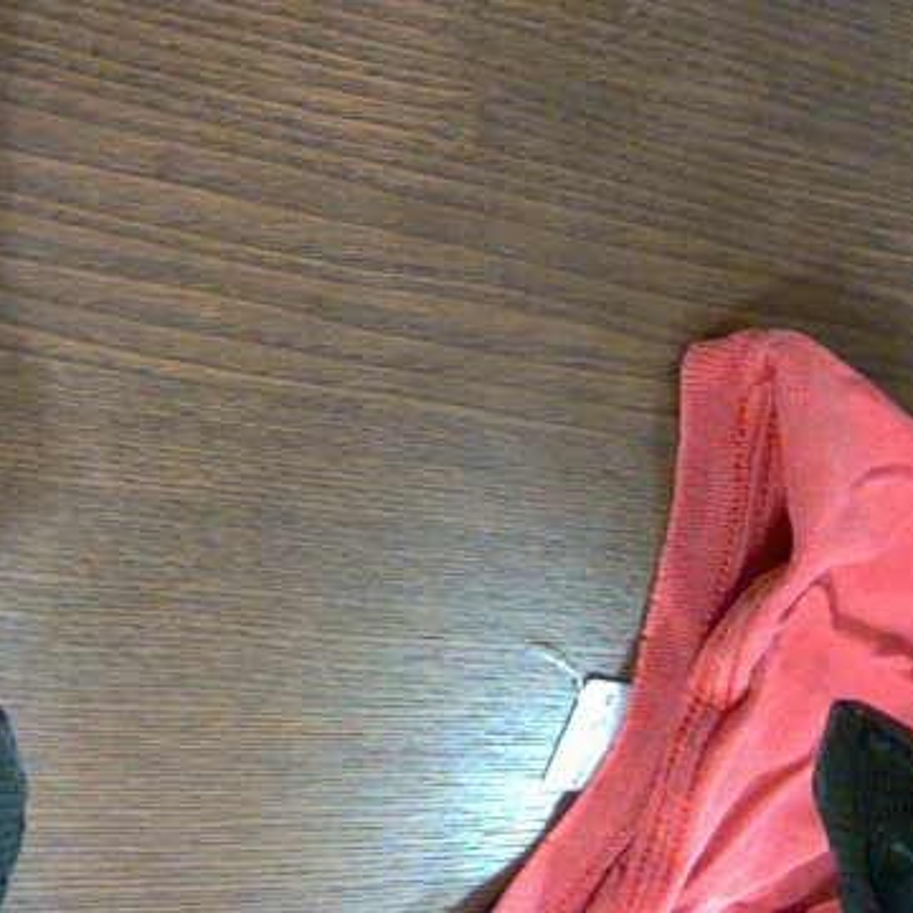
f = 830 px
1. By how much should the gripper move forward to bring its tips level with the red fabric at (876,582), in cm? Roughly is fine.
9 cm
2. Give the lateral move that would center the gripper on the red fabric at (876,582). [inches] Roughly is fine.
Right 4 in
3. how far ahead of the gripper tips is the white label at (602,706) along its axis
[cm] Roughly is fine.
8 cm
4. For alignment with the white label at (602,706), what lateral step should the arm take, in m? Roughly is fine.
Right 0.04 m
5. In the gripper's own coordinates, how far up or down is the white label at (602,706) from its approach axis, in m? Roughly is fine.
Down 0.07 m
